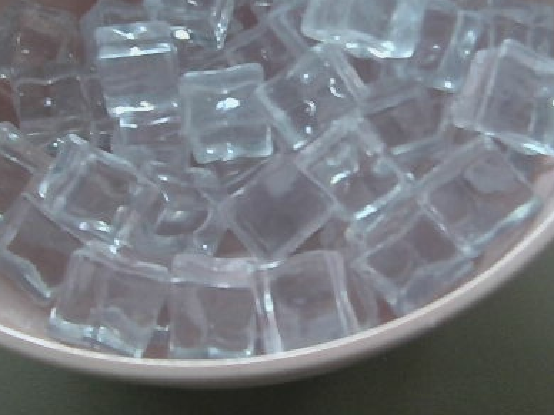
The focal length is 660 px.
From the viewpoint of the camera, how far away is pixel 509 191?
166 millimetres

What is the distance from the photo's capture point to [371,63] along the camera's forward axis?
0.634 feet

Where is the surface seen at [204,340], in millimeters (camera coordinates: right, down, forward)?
(-18, 33, 165)

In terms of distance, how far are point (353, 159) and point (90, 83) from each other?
3.95 inches

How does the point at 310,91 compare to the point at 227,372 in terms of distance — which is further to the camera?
the point at 310,91

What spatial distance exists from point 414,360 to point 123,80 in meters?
0.129

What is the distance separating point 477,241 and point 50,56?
0.158 m

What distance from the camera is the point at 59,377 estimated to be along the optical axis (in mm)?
217

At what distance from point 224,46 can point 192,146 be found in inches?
1.58

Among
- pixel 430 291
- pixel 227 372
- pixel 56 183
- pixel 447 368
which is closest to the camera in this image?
pixel 227 372

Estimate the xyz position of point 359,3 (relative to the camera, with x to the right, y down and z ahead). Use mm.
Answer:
(25, -61, 195)

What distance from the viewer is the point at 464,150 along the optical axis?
172mm

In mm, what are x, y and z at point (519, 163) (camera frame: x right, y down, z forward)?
(62, -11, 170)

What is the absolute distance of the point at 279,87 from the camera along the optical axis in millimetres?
199

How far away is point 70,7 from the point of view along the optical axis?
0.243m

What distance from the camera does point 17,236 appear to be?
0.625 feet

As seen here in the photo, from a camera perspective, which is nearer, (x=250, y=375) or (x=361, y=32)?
(x=250, y=375)

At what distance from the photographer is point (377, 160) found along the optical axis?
18.1cm

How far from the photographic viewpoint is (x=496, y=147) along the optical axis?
17.0 centimetres

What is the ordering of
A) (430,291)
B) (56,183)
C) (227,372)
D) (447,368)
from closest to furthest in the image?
(227,372) → (430,291) → (56,183) → (447,368)

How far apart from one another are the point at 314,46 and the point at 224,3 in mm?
41

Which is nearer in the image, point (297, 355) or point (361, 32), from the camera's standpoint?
point (297, 355)

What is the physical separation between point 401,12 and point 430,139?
0.131 ft
